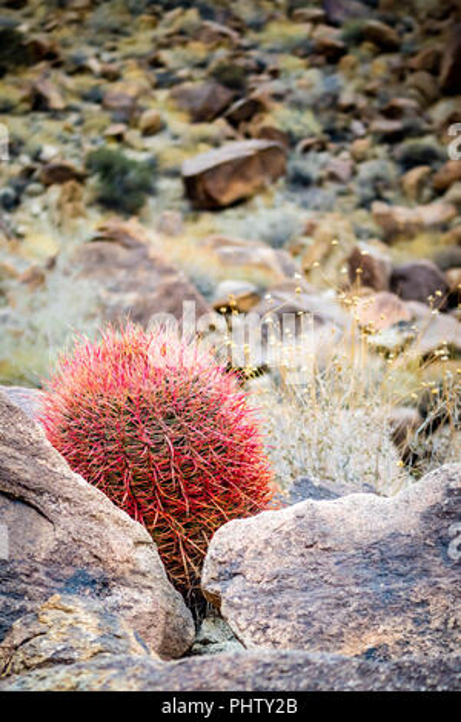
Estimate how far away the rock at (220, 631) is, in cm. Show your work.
Endpoints: (191, 649), (244, 649)
Physical span: about 20.8 cm
Span in pixels = 244 - 191 = 53 px
Focal length: about 640 px
Depth = focal length * physical span / span in pixels = 640 * 20.8 / 53 = 251.2 cm
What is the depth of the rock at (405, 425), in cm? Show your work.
Endpoints: (402, 406), (402, 449)
Physical span: about 35.8 cm
Span in pixels = 449 - 406 = 43 px
Depth = focal length * physical span / span in pixels = 640 * 35.8 / 43 = 532.8 cm
